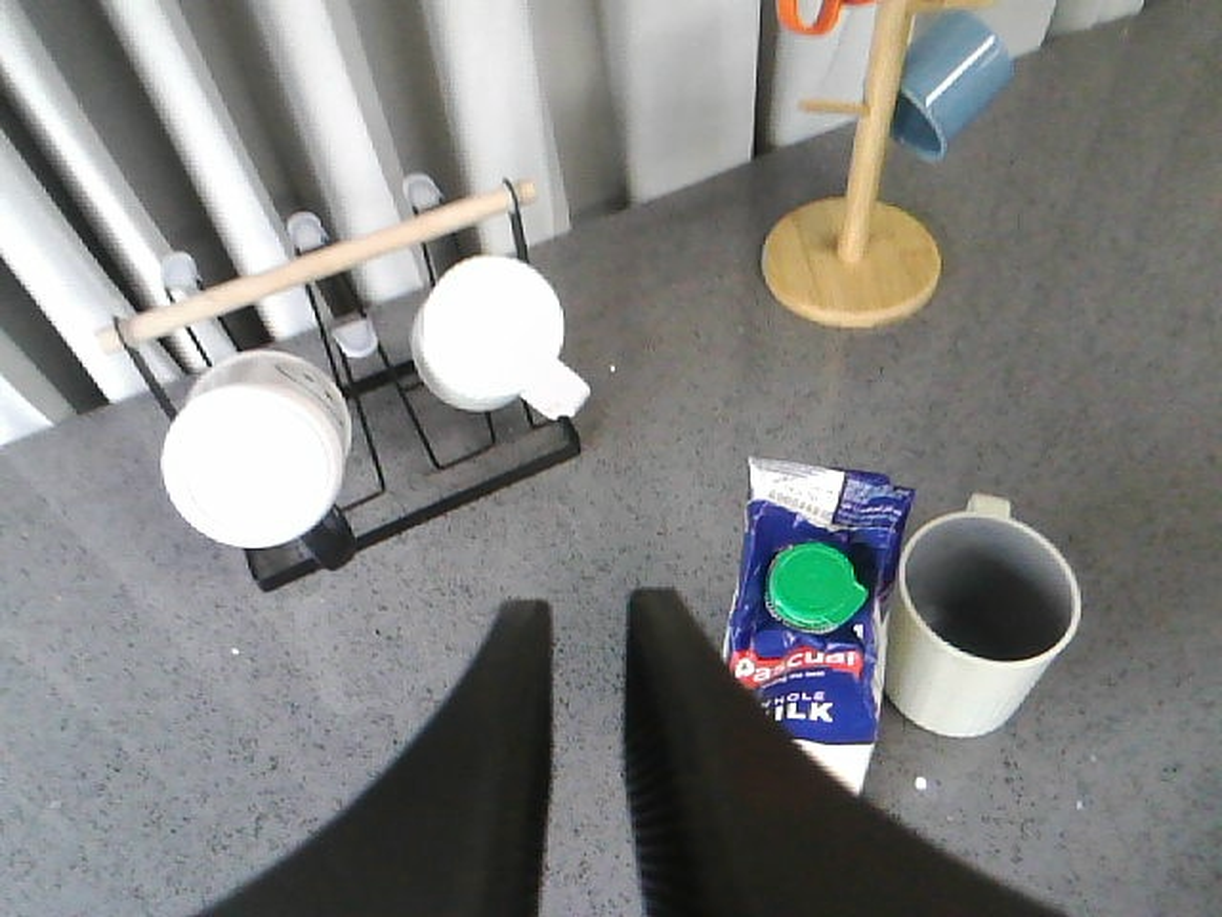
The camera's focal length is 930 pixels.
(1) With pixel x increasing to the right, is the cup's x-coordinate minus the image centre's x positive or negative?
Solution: positive
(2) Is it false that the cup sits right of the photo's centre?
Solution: no
